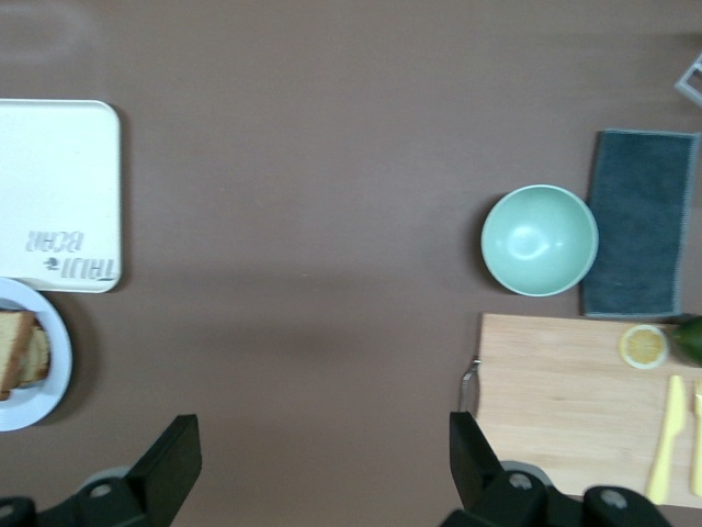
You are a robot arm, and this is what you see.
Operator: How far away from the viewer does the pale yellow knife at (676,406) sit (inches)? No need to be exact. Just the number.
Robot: 21
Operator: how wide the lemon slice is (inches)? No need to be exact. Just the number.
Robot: 2
